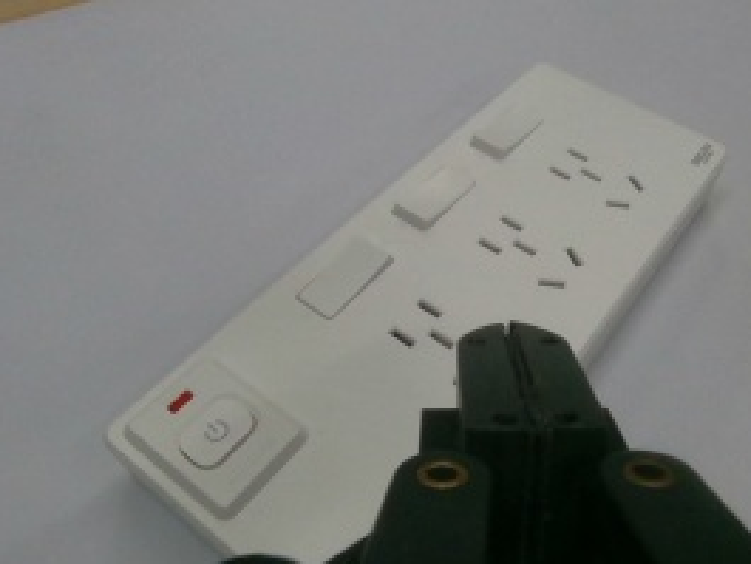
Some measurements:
(1) Viewing this photo upside down, on which side of the power strip does the power button at (222, 423) appear: left or right?
Solution: right
(2) From which side of the photo should a sideways-moving cover start so that the power button at (222, 423) stays visible longer than the power strip, left or right?
Solution: right
(3) Sweeping upward from the bottom border of the picture, would the power button at (222, 423) be reached after the power strip?
Solution: no
(4) If this picture were rotated 90 degrees clockwise, which of the power button at (222, 423) or the power strip would be further left?
Solution: the power button
